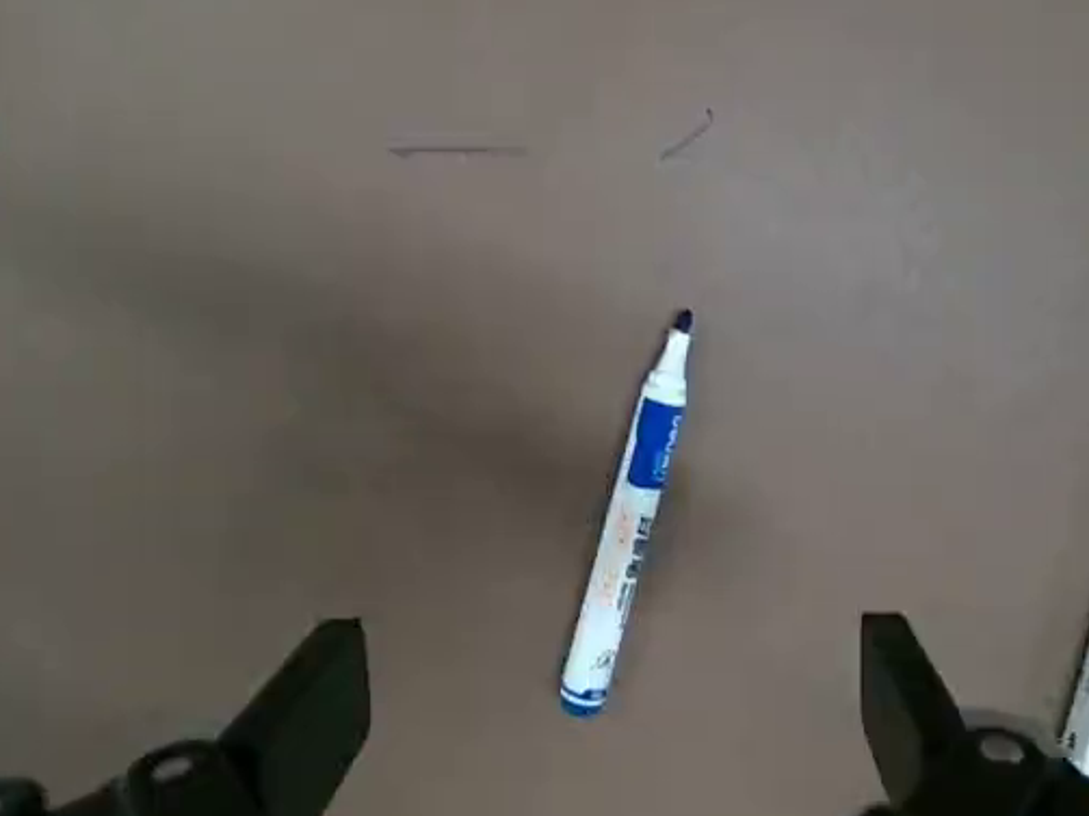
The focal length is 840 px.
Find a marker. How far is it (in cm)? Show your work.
Pixel: (657, 420)
Endpoints: (575, 715), (687, 310)
Apparent size = √((687 − 575)² + (715 − 310)²) = 420 px
Real size ≈ 13.7 cm
Distance = focal length × real size ÷ apparent size = 840 × 13.7 ÷ 420 = 27.4 cm
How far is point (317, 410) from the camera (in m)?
0.274
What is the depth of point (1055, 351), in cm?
28.1
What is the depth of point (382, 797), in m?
0.283
